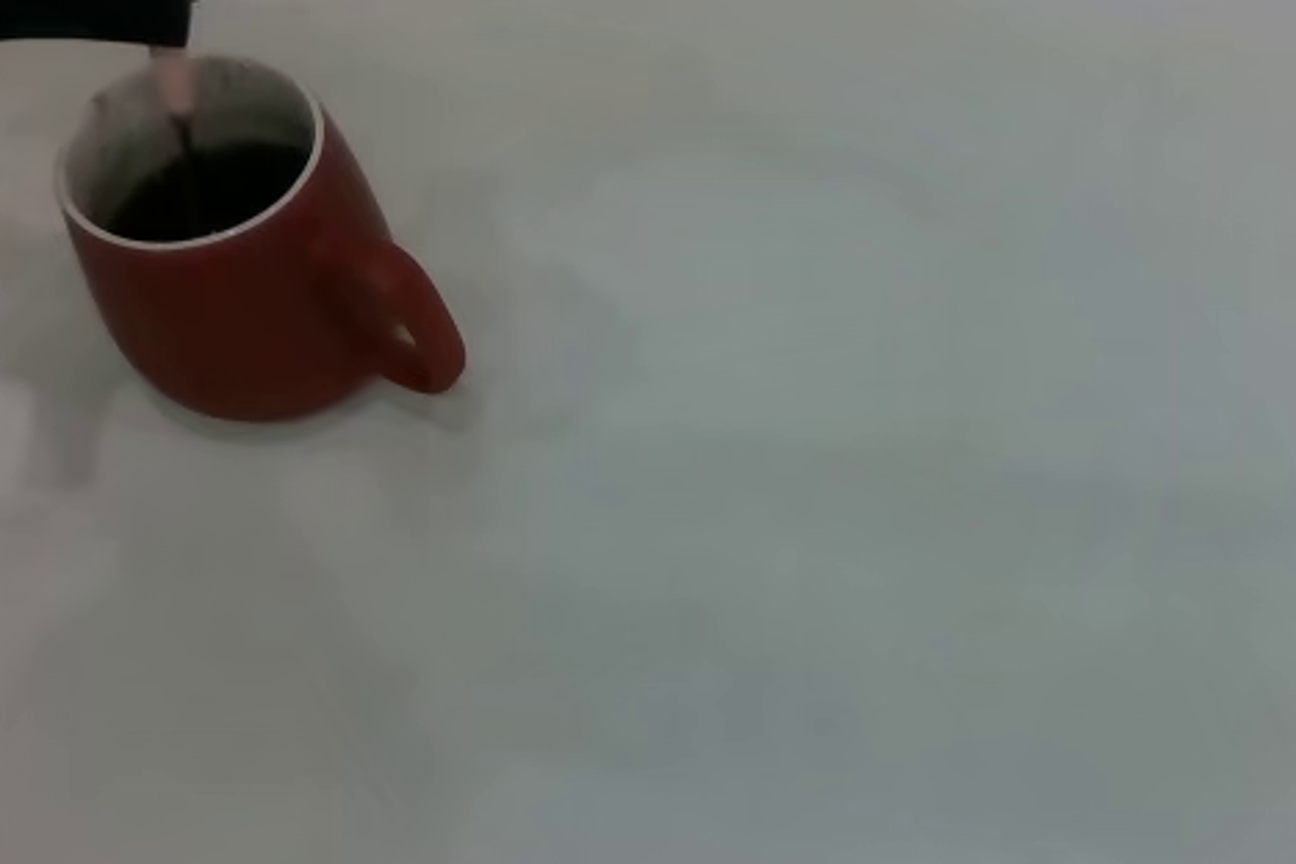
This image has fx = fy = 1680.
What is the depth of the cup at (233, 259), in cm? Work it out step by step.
True size: about 9.6 cm
Edges: (111, 335), (363, 180)
Size in the image = sqrt((363 - 111)^2 + (335 - 180)^2) = 296 px
Distance = focal length * true size / size in the image = 1680 * 9.6 / 296 = 54.5 cm
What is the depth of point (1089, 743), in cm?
52.2
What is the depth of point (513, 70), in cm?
66.1
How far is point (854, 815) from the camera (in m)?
0.510
